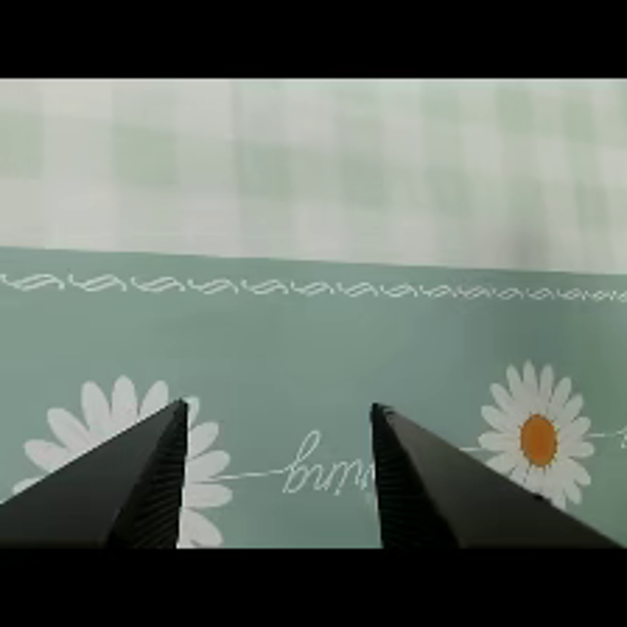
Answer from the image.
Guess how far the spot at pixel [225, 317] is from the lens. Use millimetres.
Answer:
approx. 412 mm
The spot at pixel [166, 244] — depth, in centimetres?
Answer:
approx. 40.4 cm
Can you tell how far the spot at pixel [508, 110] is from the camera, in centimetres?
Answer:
approx. 55.7 cm
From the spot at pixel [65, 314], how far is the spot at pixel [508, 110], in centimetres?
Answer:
approx. 39.5 cm
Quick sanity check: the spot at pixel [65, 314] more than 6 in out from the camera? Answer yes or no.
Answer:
yes
